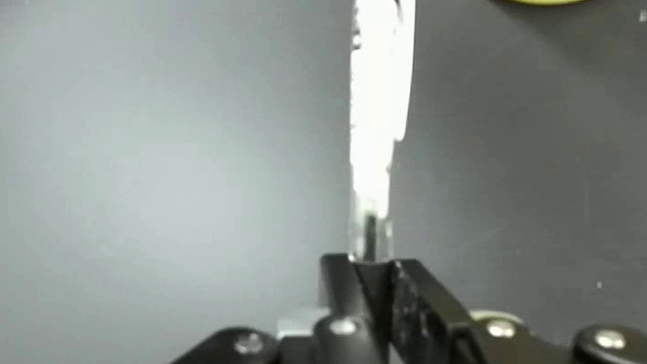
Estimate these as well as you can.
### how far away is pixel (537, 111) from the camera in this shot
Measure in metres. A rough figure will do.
approx. 0.28 metres

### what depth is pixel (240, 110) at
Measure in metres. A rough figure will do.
approx. 0.29 metres

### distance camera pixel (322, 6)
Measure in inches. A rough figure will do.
approx. 12 inches

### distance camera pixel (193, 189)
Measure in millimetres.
approx. 284 millimetres

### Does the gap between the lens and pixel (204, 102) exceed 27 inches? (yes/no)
no

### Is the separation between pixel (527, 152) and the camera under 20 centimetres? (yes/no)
no

